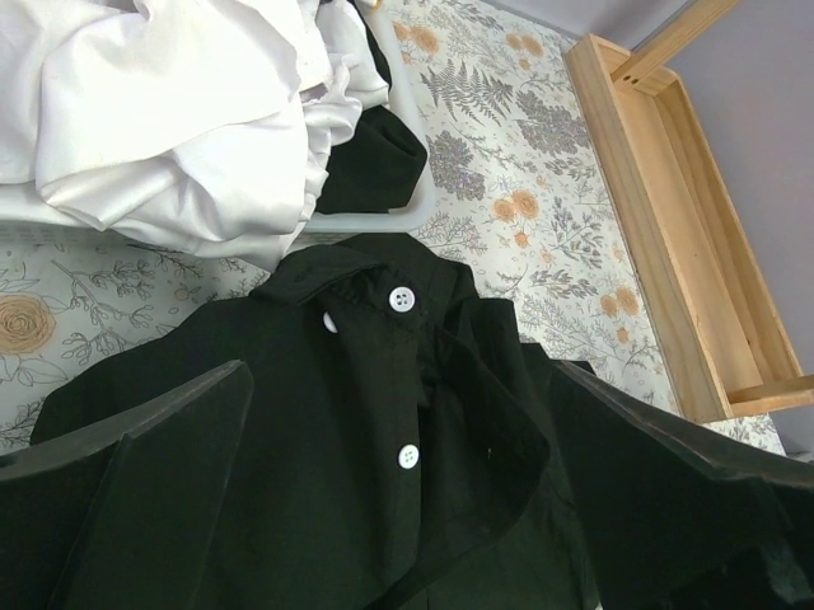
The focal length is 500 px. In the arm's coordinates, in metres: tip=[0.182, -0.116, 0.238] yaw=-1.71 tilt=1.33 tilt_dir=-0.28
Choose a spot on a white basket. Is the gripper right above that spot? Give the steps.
White basket: at (405, 219)
Spot straight below the gripper: (289, 430)
Offset right in the picture ≈ 0.071 m
Offset up in the picture ≈ 0.153 m
Picture right, in the arm's axes = (cos(yaw), sin(yaw)) = (cos(-1.71), sin(-1.71)) = (-0.139, -0.990)
Picture up, in the arm's axes = (-sin(yaw), cos(yaw)) = (0.990, -0.139)
Move = offset right × picture right + offset up × picture up = 0.071 × (-0.139, -0.990) + 0.153 × (0.990, -0.139) = (0.142, -0.092) m
Target = tip + move = (0.182, -0.116) + (0.142, -0.092) = (0.324, -0.208) m
Distance to move = √(0.142² + (-0.092)²) = 0.169 m
Lined up (within 0.02 m)? 0.169 ≥ 0.02, so no
